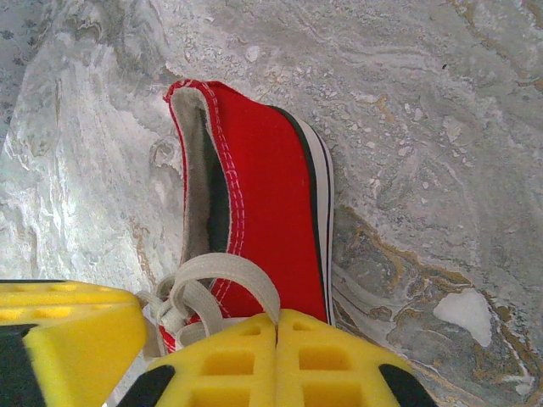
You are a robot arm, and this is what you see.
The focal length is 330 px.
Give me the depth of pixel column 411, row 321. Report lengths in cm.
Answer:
14.1cm
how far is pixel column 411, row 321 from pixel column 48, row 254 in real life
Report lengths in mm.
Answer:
344mm
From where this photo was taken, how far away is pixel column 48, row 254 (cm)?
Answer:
33.2cm
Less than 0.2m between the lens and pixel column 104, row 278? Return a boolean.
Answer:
false
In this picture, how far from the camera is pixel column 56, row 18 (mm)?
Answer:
375mm
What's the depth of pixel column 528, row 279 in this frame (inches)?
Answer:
4.7in
